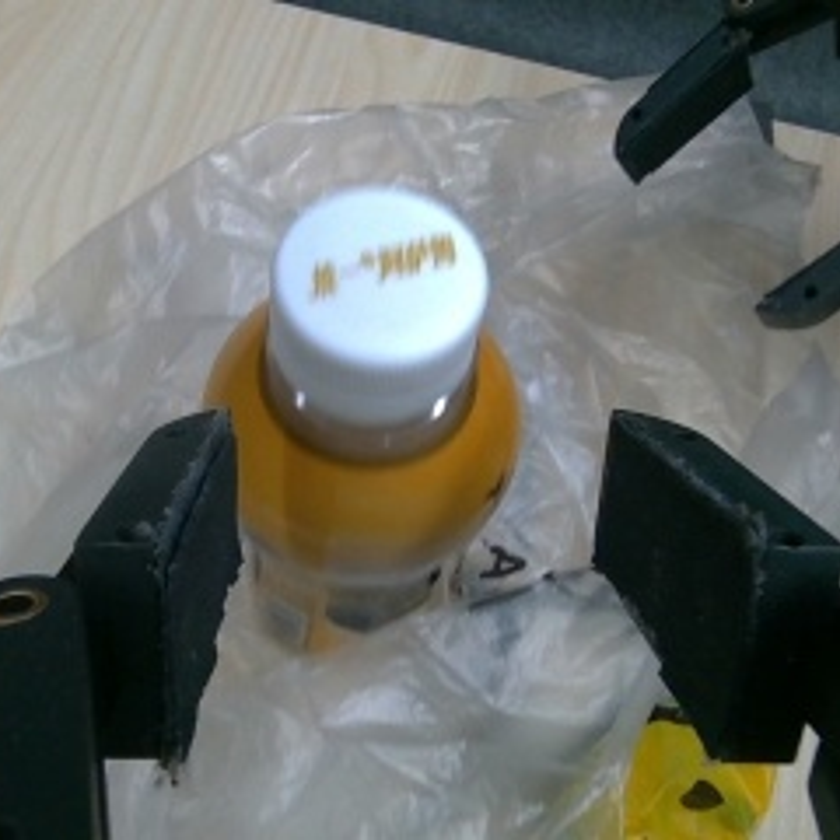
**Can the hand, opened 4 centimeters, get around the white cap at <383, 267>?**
yep

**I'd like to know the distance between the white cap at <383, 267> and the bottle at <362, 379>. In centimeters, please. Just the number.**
1.5

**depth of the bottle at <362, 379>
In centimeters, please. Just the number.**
10.0

